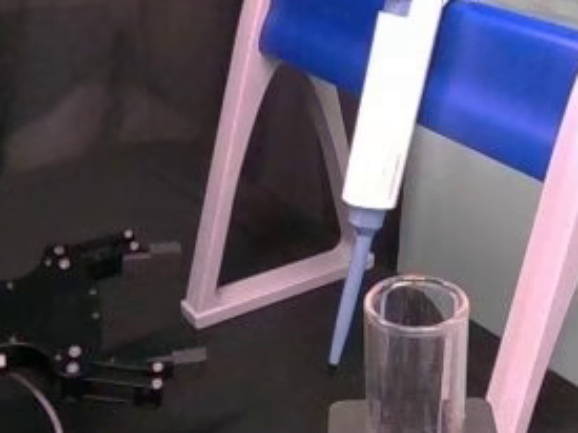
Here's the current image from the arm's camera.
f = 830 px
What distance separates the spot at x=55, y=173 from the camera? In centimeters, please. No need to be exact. Roughly 87 centimeters.
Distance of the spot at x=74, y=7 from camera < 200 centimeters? yes
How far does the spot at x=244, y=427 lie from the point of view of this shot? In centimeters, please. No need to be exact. Close to 54 centimeters.
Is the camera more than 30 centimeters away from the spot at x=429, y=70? yes
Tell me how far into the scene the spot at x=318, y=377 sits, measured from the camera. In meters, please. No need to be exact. It's about 0.59 meters away.
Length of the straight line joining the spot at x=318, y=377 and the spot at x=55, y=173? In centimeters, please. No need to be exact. Somewhere around 42 centimeters.
